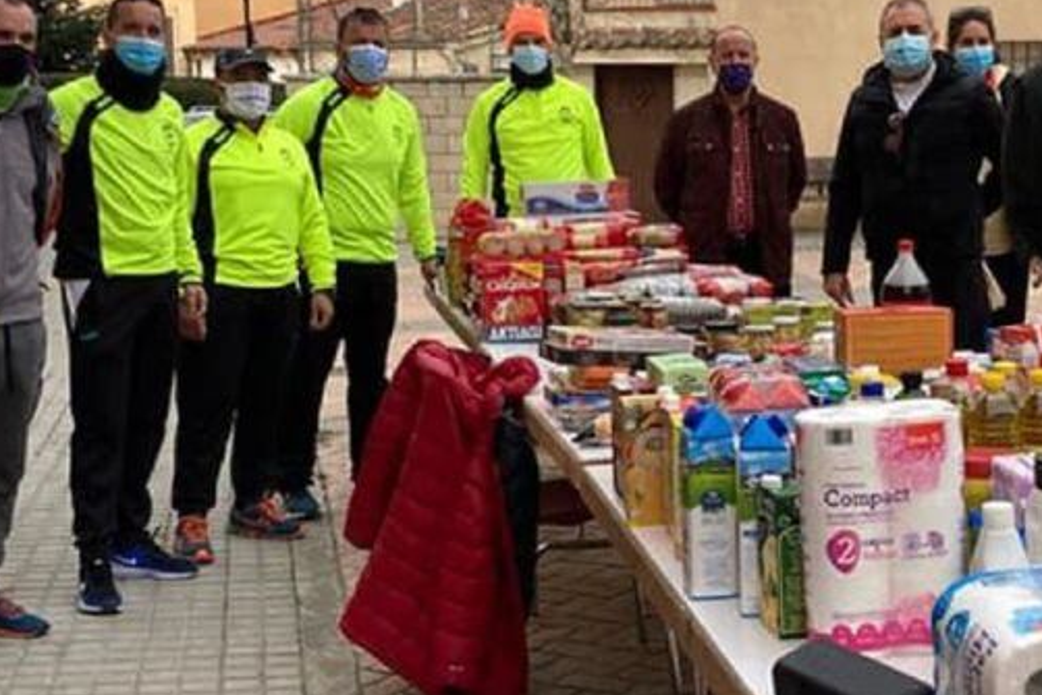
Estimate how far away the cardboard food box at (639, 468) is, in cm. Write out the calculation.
Opposite edges: (643, 392), (643, 527)
Actual span ≈ 29.0 cm
Apparent span = 527 − 392 = 135 px
Focal length ≈ 1810 px
Distance from the camera = focal length × actual span ÷ apparent span = 1810 × 29.0 ÷ 135 = 388.8 cm
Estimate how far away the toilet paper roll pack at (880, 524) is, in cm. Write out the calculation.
Opposite edges: (877, 399), (891, 652)
Actual span ≈ 40.1 cm
Apparent span = √((891 − 877)² + (652 − 399)²) = 253 px
Distance from the camera = focal length × actual span ÷ apparent span = 1810 × 40.1 ÷ 253 = 286.9 cm
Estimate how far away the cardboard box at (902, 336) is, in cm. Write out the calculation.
Opposite edges: (837, 343), (953, 339)
Actual span ≈ 27.8 cm
Apparent span = √((953 − 837)² + (343 − 339)²) = 116 px
Distance from the camera = focal length × actual span ÷ apparent span = 1810 × 27.8 ÷ 116 = 433.8 cm
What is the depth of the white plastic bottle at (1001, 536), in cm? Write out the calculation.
Opposite edges: (997, 499), (997, 571)
Actual span ≈ 10.6 cm
Apparent span = 571 − 499 = 72 px
Distance from the camera = focal length × actual span ÷ apparent span = 1810 × 10.6 ÷ 72 = 266.5 cm
